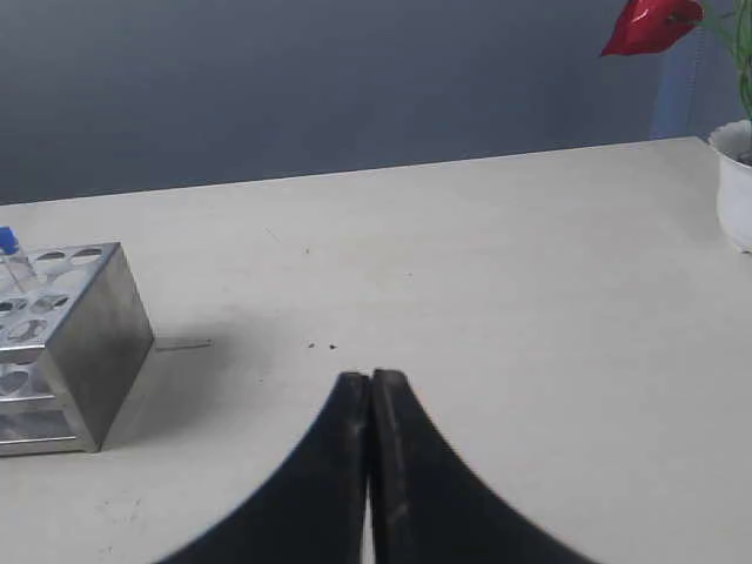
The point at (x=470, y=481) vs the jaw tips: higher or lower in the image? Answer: In the image, the point at (x=470, y=481) appears lower than the jaw tips.
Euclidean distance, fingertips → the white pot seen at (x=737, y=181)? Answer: It's 44.6 centimeters.
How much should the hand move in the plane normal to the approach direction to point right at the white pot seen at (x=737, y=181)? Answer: Move 28.6 centimeters to the right and 3.1 centimeters down.
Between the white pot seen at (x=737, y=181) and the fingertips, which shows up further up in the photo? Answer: The white pot seen at (x=737, y=181) is further up in the photo.
